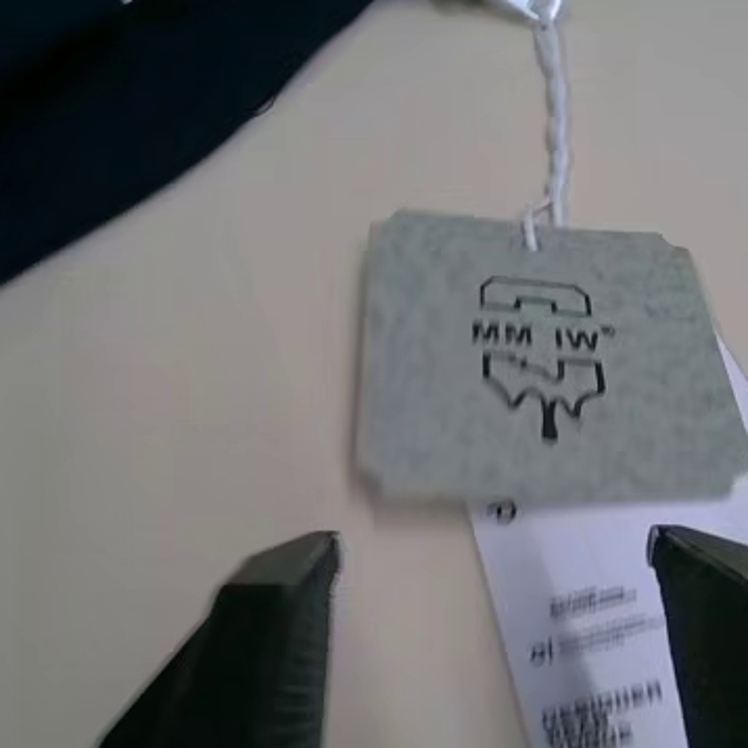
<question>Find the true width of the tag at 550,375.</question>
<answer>7 centimeters.</answer>
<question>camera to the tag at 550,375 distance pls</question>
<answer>16 centimeters.</answer>
